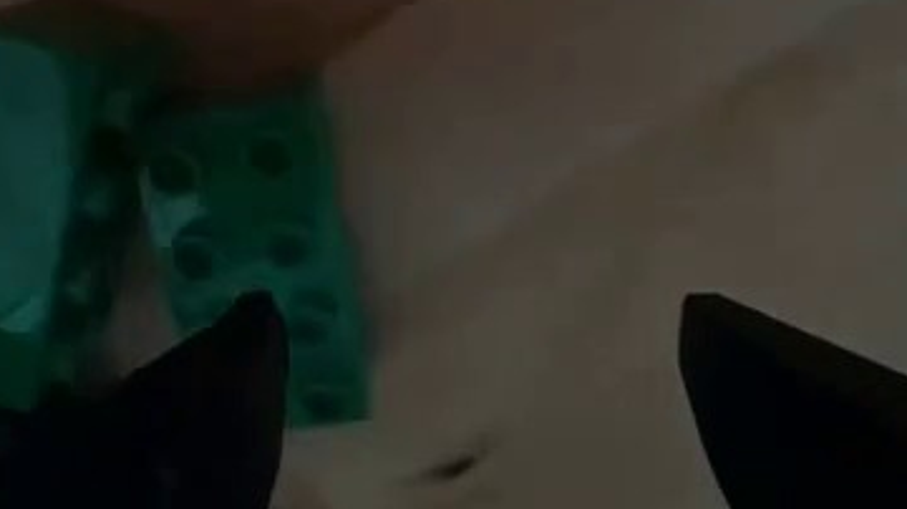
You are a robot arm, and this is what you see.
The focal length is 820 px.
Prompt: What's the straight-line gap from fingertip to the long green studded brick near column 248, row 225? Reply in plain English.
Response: Right now, the long green studded brick near column 248, row 225 is 0.058 m from the gripper tips.

